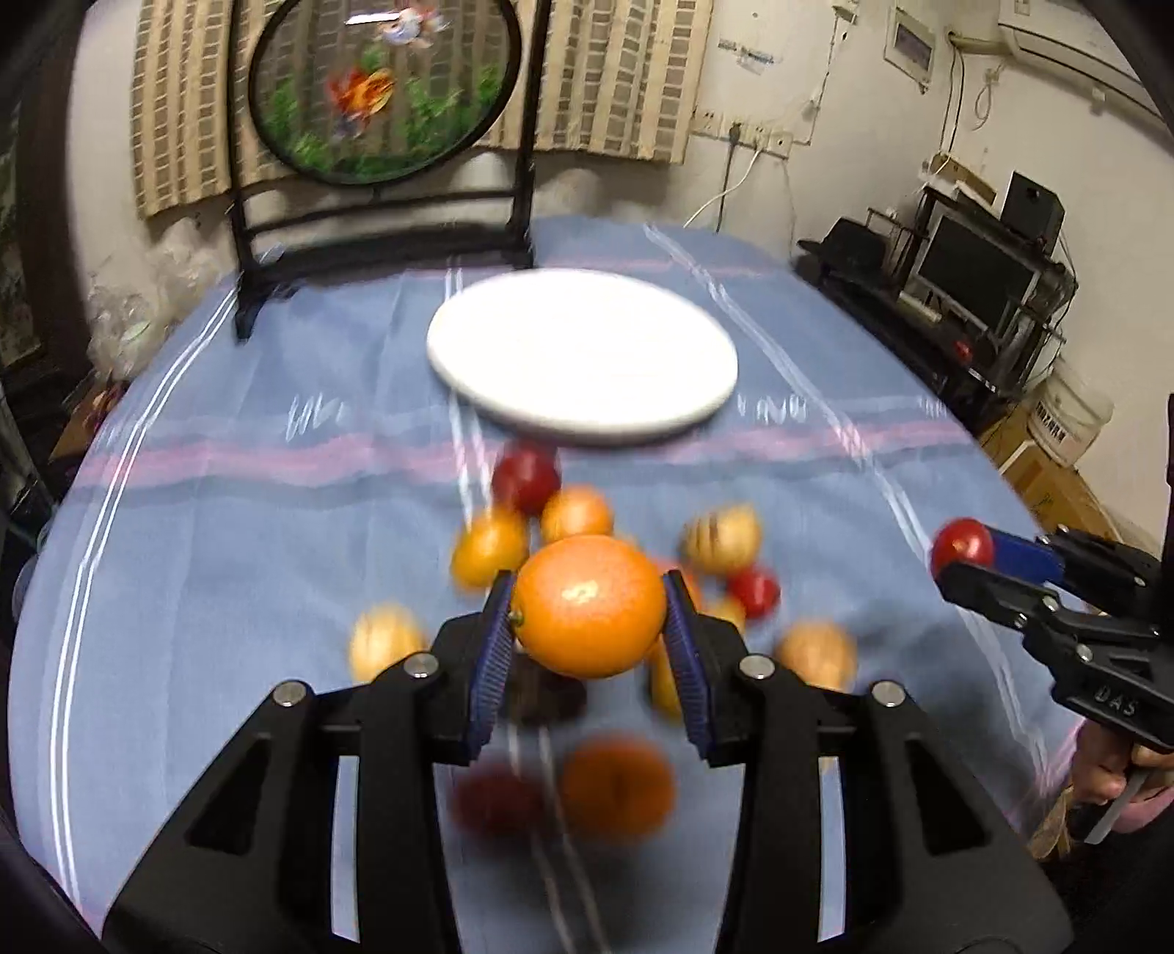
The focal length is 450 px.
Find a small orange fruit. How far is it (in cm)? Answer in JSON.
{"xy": [577, 511], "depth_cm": 23.3}
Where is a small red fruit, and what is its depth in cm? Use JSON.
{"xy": [756, 588], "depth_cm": 21.7}
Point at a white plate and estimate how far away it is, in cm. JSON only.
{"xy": [552, 349], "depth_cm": 38.4}
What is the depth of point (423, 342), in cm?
37.1
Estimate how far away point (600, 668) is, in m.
0.093
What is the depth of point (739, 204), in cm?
112.3
